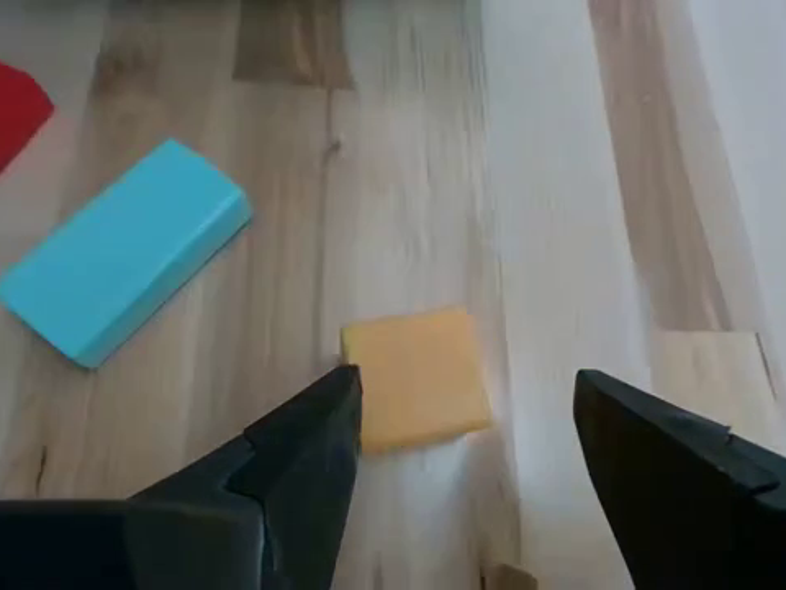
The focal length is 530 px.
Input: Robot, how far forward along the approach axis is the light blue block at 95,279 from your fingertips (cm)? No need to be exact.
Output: 3 cm.
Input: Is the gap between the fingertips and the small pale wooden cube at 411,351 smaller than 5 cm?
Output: Yep.
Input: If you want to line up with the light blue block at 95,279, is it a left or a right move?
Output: Left.
